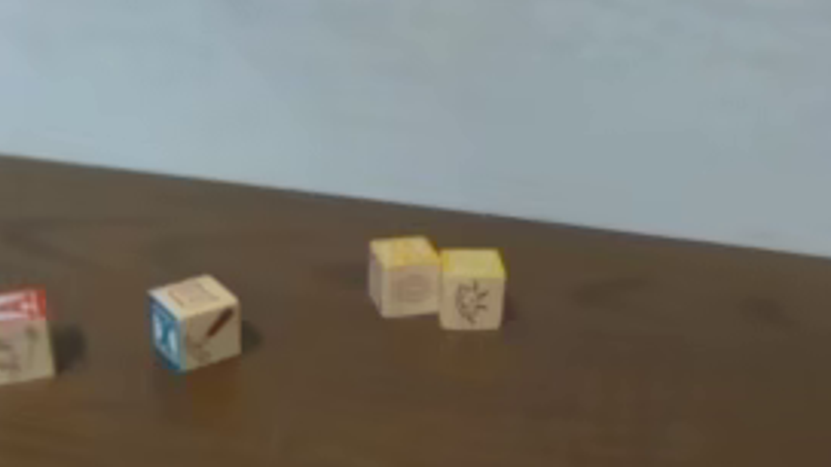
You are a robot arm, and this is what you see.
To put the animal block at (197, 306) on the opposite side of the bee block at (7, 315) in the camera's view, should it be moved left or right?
Left.
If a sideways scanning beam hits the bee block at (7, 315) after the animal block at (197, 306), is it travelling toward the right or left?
Left.
